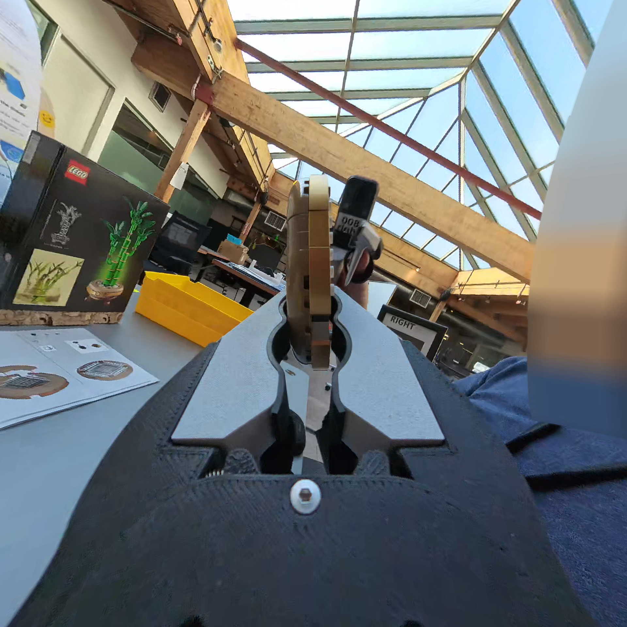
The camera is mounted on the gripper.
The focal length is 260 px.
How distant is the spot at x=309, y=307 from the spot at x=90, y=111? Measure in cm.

617.7 cm

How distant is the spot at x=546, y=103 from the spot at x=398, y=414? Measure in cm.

670.8 cm

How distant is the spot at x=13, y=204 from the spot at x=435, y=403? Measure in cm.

54.1 cm

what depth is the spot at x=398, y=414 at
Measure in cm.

6.9 cm

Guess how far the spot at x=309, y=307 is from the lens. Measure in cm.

10.3 cm

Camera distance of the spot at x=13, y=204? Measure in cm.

35.0 cm

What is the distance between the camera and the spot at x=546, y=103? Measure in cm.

433.6 cm

